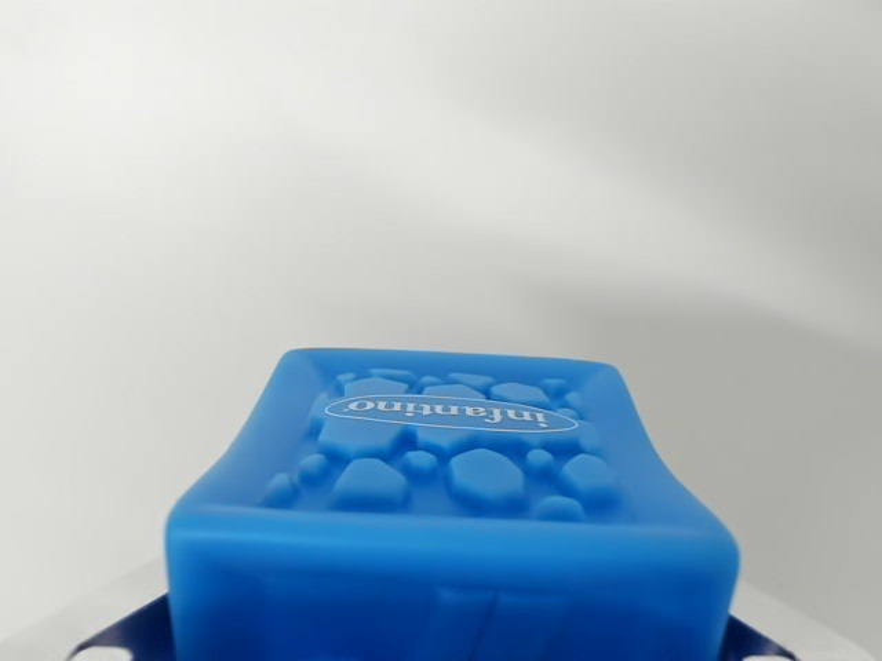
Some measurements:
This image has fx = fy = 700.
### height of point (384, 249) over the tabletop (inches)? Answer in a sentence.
It's 0.0 inches up.

